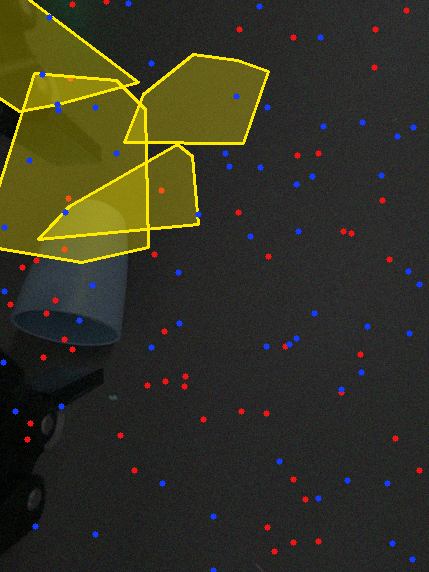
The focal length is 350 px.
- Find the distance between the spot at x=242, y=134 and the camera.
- Roughly 38.0 cm from the viewpoint.
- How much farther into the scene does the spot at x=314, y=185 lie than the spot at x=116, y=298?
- That's about 9.3 cm.
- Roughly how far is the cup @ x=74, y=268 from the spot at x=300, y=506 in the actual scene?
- Estimated: 23.9 cm.
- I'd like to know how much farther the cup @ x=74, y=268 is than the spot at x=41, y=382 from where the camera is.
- Around 11.8 cm, I think.
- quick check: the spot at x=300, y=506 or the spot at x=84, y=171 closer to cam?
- Closer: the spot at x=300, y=506
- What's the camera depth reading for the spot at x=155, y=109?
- The spot at x=155, y=109 sits about 39.2 cm away.
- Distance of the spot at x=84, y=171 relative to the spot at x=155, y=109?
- Looks like 11.1 cm.
